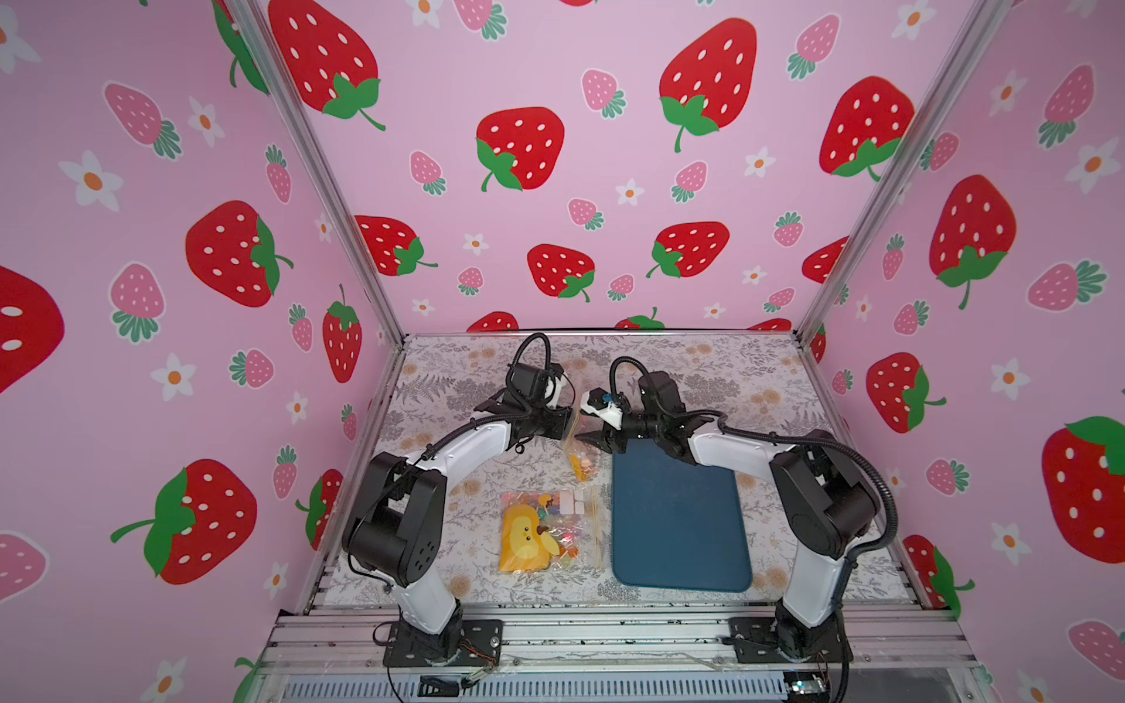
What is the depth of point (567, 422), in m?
0.83
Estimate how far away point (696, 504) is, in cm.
91.2
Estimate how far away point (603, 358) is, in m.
1.20
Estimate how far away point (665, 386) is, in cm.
73.5
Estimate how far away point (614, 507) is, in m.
0.91
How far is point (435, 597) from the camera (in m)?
0.60
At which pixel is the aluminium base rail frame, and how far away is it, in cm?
(704, 644), 76.5 cm
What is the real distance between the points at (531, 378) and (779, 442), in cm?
39.5
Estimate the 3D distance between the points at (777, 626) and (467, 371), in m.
0.89
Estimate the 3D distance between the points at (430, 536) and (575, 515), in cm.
45.3
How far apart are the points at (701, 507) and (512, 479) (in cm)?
41.6
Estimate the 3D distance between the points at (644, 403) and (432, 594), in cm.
44.8
